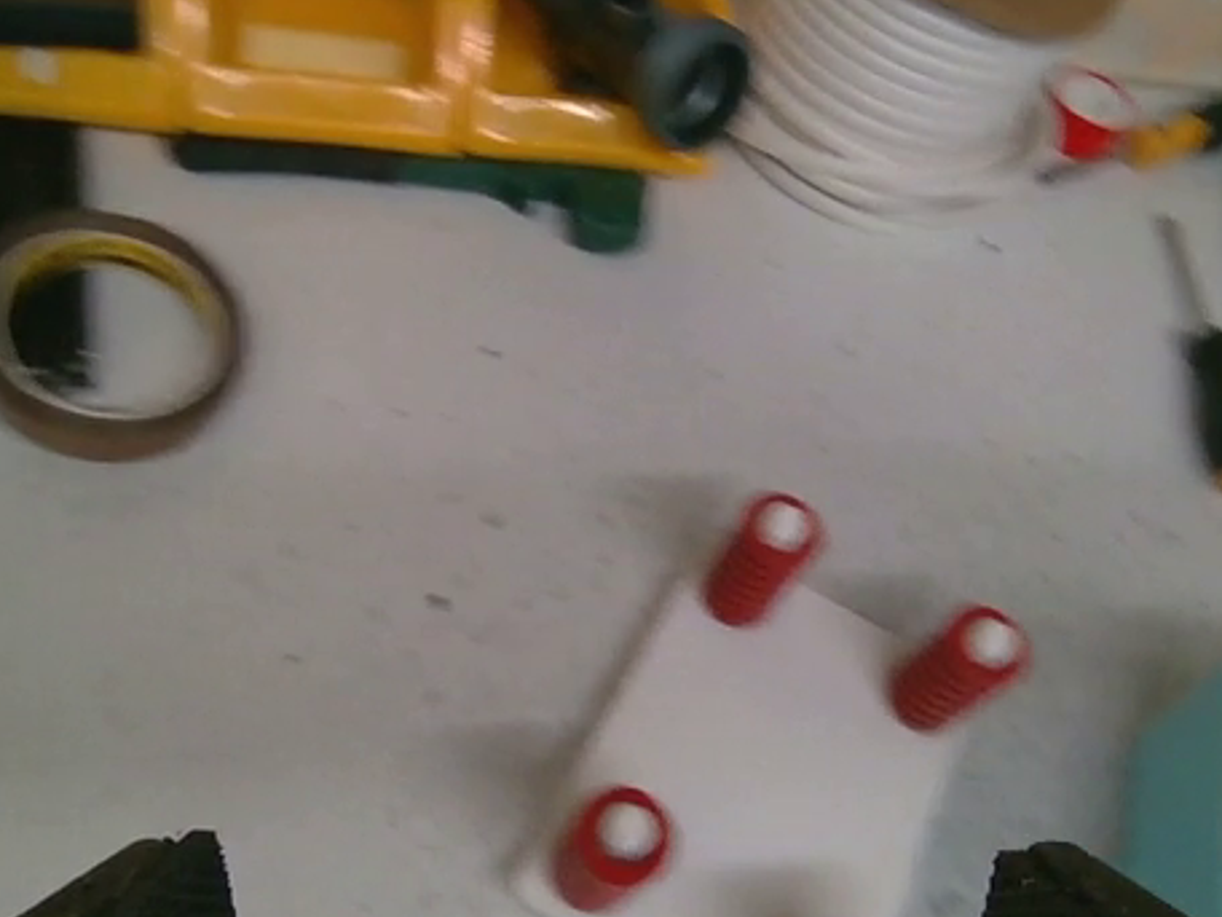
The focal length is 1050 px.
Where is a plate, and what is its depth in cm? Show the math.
Location: (770, 778)
Endpoints: (617, 681), (919, 849)
Span in pixels = √((919 - 617)² + (849 - 681)²) = 346 px
Physical span ≈ 12.3 cm
Distance from the camera = focal length × physical span / span in pixels = 1050 × 12.3 / 346 = 37.3 cm
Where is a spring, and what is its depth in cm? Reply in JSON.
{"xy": [612, 848], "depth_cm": 29.1}
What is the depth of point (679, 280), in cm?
49.5
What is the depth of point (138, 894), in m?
0.080
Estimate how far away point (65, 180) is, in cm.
42.7
